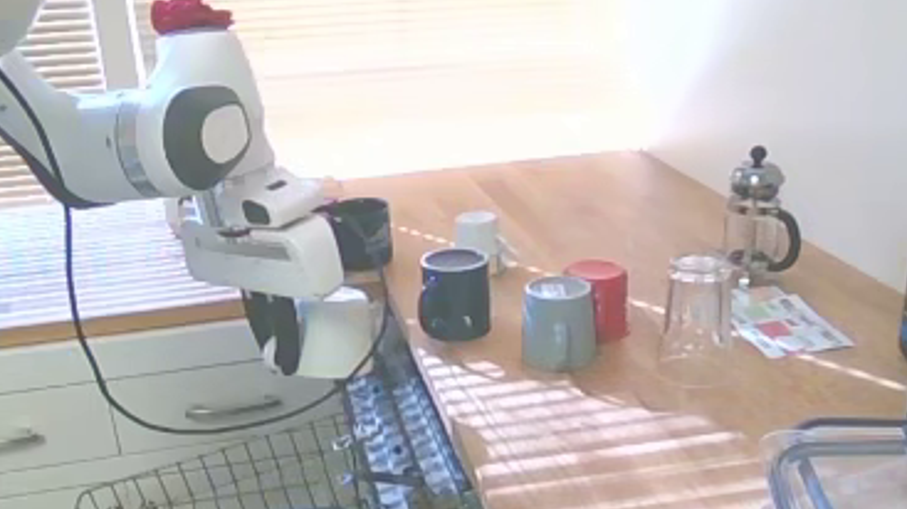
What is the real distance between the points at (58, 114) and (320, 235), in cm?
24.5
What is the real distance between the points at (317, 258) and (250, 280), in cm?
10.1
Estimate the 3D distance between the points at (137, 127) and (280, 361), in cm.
31.3
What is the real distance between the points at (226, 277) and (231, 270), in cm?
1.5
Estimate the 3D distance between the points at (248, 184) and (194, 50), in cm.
12.7
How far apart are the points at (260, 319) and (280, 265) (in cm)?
9.5
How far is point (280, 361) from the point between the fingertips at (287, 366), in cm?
1.1
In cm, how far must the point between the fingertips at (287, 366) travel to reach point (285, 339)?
4.3
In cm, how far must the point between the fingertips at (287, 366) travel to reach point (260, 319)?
6.0
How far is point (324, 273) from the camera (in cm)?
89.4
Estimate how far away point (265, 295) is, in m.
0.96
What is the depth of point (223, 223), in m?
0.90
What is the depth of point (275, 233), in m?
0.88
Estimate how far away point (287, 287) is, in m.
0.92
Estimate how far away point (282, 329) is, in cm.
97.2
